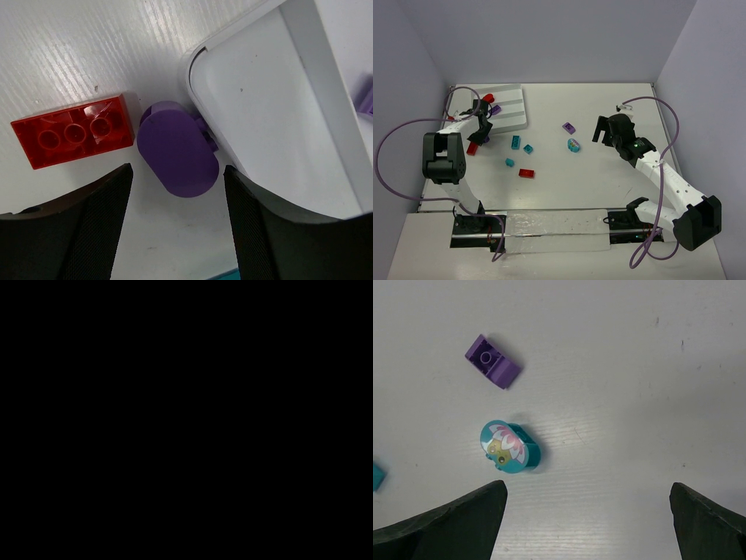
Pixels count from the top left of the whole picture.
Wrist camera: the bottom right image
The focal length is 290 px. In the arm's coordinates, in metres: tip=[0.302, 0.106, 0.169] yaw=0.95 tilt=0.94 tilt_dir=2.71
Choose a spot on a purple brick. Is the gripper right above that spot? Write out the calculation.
Purple brick: pixel (494, 361)
Spot straight below the gripper: (630, 477)
Gap right in the image ≈ -0.144 m
Gap up in the image ≈ 0.124 m
Image right, in the arm's axes = (cos(yaw), sin(yaw)) = (cos(0.95), sin(0.95)) = (0.582, 0.813)
Image up, in the arm's axes = (-sin(yaw), cos(yaw)) = (-0.813, 0.582)
Move = gap right × image right + gap up × image up = -0.144 × (0.582, 0.813) + 0.124 × (-0.813, 0.582) = (-0.185, -0.045) m
Target = tip + move = (0.302, 0.106) + (-0.185, -0.045) = (0.117, 0.061) m
Length of the move = √((-0.185)² + (-0.045)²) = 0.190 m
Lined up (within 0.02 m)? 0.190 ≥ 0.02, so no
